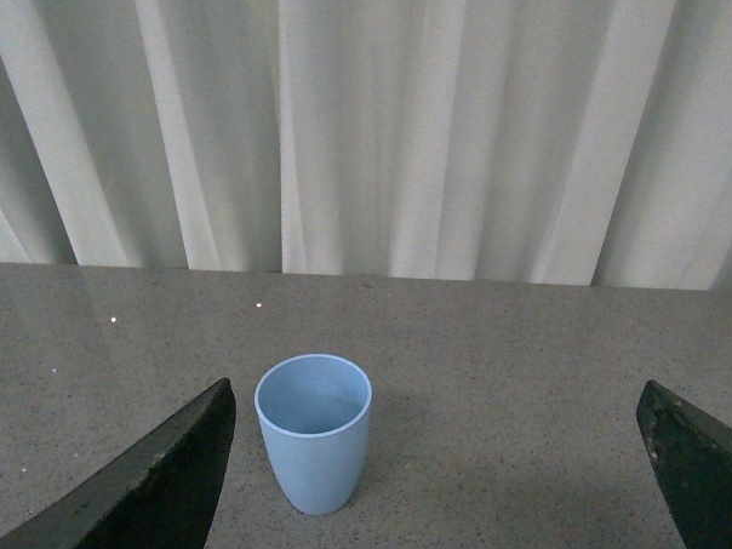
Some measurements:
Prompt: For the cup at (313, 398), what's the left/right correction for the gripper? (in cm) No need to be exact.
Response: For the cup at (313, 398): 7 centimeters left.

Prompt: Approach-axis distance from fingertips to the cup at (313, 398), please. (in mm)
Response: Around 216 millimeters forward.

